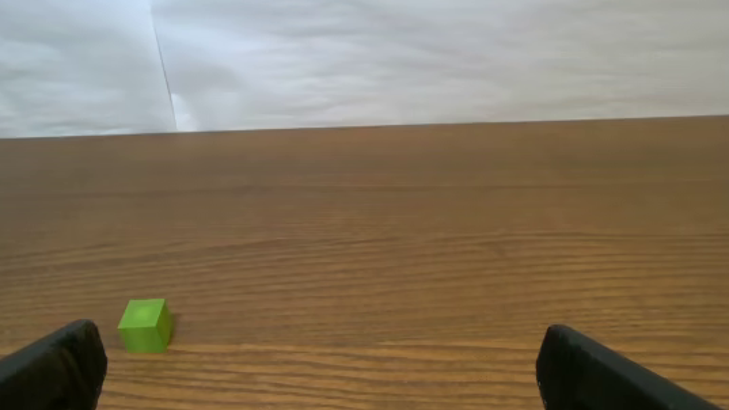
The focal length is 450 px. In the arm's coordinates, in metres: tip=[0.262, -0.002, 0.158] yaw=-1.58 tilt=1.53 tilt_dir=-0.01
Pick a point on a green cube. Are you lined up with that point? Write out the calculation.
Green cube: pixel (147, 321)
Going straight down, the gripper lands: below the picture
Gap right in the picture: about -0.130 m
Gap up in the picture: about 0.155 m
Picture right, in the arm's axes = (cos(yaw), sin(yaw)) = (cos(-1.58), sin(-1.58)) = (-0.009, -1.000)
Picture up, in the arm's axes = (-sin(yaw), cos(yaw)) = (1.000, -0.009)
Move = gap right * picture right + gap up * picture up = -0.130 * (-0.009, -1.000) + 0.155 * (1.000, -0.009) = (0.156, 0.129) m
New position = tip + move = (0.262, -0.002) + (0.156, 0.129) = (0.418, 0.127) m
Length of the move = sqrt(0.156^2 + 0.129^2) = 0.202 m
Lined up (within 0.02 m)? 0.202 >= 0.02, so no
